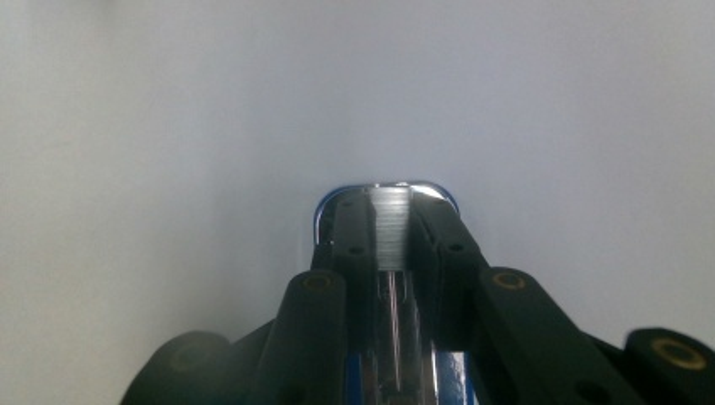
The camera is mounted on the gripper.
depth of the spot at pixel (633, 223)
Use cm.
13.9 cm.
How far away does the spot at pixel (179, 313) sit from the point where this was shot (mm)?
Depth: 149 mm.
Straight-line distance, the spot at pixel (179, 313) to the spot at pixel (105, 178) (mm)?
Close to 69 mm.
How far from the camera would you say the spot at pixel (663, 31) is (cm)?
About 14.9 cm from the camera.
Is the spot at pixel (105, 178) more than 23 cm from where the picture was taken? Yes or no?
No
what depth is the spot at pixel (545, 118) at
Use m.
0.148 m, roughly.
